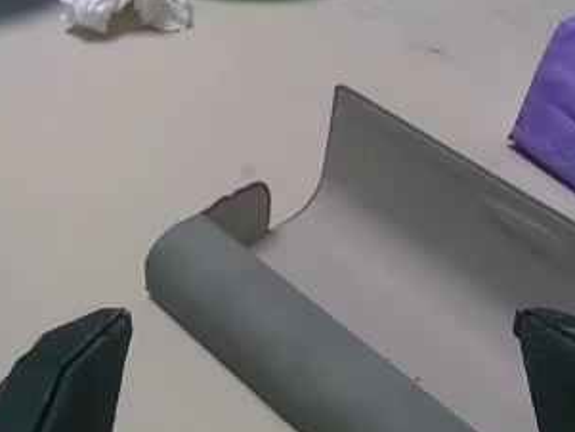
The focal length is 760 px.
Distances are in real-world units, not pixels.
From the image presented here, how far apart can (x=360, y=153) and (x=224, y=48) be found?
13.9 cm

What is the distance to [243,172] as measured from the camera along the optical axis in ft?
0.989

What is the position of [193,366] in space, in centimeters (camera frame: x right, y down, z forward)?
(-2.8, 4.5, 22.0)

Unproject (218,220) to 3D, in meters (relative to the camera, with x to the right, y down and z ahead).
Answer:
(-0.023, 0.002, 0.246)

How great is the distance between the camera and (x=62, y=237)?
0.829ft

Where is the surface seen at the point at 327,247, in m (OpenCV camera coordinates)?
(0.014, 0.012, 0.272)

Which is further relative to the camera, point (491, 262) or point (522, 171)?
point (522, 171)

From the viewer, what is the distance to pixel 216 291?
22.1 cm

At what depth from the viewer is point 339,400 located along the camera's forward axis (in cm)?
19.9

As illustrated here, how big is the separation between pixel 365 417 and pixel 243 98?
189 millimetres

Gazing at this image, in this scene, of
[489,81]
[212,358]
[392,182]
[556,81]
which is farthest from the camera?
[489,81]

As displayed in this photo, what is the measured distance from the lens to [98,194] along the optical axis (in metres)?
0.274

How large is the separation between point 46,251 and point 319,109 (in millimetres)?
153

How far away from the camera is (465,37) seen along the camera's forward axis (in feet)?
1.446

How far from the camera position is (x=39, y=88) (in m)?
0.323

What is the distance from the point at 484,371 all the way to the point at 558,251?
0.044 meters

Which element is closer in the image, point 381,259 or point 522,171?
point 381,259

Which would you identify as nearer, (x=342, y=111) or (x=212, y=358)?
(x=212, y=358)

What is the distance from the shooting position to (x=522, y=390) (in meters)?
0.234

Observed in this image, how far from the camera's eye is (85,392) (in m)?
0.099

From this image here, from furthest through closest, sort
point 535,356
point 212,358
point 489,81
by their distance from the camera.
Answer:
point 489,81 > point 212,358 > point 535,356

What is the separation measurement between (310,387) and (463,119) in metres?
0.202

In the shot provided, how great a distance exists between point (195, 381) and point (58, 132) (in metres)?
0.135
